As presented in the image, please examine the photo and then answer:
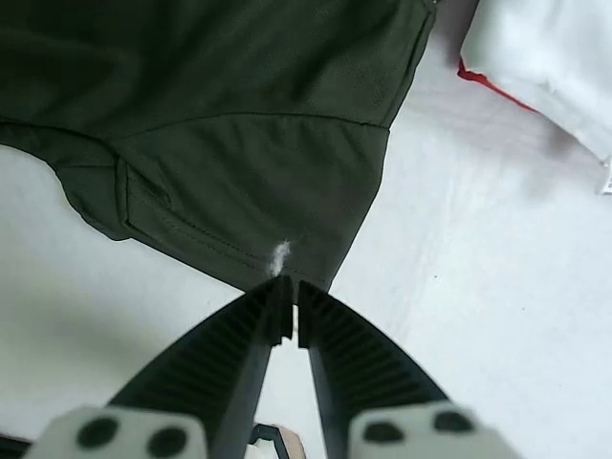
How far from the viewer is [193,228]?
0.229 metres

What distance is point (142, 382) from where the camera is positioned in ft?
0.287

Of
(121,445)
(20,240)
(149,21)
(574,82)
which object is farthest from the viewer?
(20,240)

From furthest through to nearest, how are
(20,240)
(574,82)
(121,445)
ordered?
1. (20,240)
2. (574,82)
3. (121,445)

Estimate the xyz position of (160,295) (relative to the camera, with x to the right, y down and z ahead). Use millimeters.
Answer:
(-87, 36, 241)

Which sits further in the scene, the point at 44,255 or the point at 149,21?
the point at 44,255

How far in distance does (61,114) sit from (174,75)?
0.193 ft

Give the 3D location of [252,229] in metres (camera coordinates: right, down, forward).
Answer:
(-0.033, 0.000, 0.228)

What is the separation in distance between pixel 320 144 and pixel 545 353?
18.0cm

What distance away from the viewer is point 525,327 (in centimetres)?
24.9

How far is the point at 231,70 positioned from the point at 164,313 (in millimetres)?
137

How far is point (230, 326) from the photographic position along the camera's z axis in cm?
10.9

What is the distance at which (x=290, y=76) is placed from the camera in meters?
0.206

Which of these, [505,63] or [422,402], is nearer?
[422,402]

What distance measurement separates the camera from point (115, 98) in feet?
0.683

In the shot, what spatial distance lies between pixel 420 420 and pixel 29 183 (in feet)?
0.751

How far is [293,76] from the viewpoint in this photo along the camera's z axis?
0.675ft

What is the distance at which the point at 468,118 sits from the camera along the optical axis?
0.705ft

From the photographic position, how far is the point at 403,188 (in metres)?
0.225

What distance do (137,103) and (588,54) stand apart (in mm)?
194

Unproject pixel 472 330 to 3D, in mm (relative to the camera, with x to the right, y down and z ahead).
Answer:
(91, 58, 249)

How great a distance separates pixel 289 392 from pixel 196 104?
0.172m
